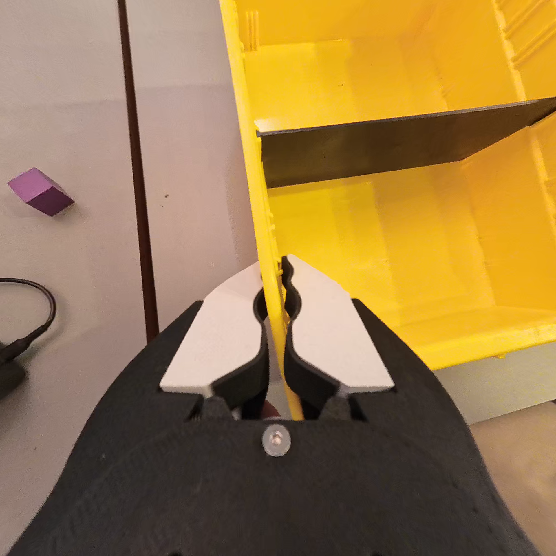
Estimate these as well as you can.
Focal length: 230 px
<question>How far away does the spot at pixel x=451, y=98 sit from the point where this was shot, in inches?</question>
<answer>roughly 8.1in</answer>
<question>How long would a straight line from the spot at pixel x=259, y=365 to the spot at pixel x=26, y=135 be, in inches?</question>
<answer>roughly 13.1in</answer>
<question>What's the distance from my viewpoint to the spot at pixel x=138, y=232, in inches?</question>
<answer>roughly 8.7in</answer>
<question>Which lies at the greater depth: the spot at pixel x=112, y=369 or the spot at pixel x=27, y=134?</question>
<answer>the spot at pixel x=27, y=134</answer>
<question>How far does the camera sit from the spot at pixel x=26, y=135, in inches?</question>
<answer>roughly 9.0in</answer>
<question>the depth at the spot at pixel x=259, y=365, in inches?</question>
<answer>roughly 2.7in</answer>
